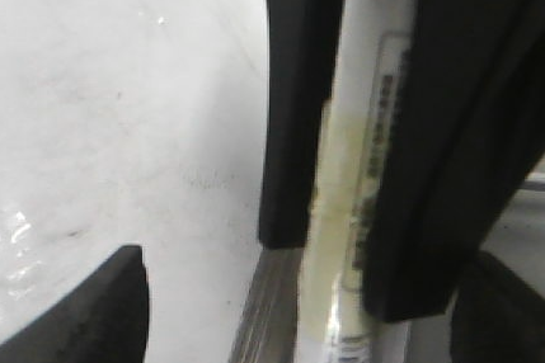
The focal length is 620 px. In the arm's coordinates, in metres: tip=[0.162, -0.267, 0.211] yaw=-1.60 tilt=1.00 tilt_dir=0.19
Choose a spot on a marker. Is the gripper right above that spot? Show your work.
Marker: pixel (375, 23)
Spot straight below the gripper: (299, 290)
Offset right in the image ≈ 0.022 m
Offset up in the image ≈ 0.030 m
Image right, in the arm's axes = (cos(yaw), sin(yaw)) = (cos(-1.60), sin(-1.60)) = (-0.029, -1.000)
Image up, in the arm's axes = (-sin(yaw), cos(yaw)) = (1.000, -0.029)
Move = offset right × image right + offset up × image up = 0.022 × (-0.029, -1.000) + 0.030 × (1.000, -0.029) = (0.029, -0.023) m
Target = tip + move = (0.162, -0.267) + (0.029, -0.023) = (0.191, -0.290) m
Distance to move = √(0.029² + (-0.023)²) = 0.037 m
Lined up (within 0.02 m)? 0.037 ≥ 0.02, so no
